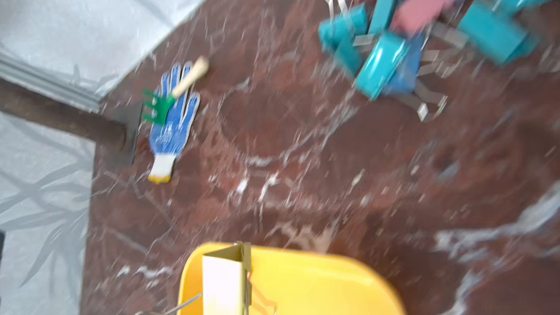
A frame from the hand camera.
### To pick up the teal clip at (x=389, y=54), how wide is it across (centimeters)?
Around 2.8 centimeters.

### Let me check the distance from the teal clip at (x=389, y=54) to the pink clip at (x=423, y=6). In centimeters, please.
Around 4.9 centimeters.

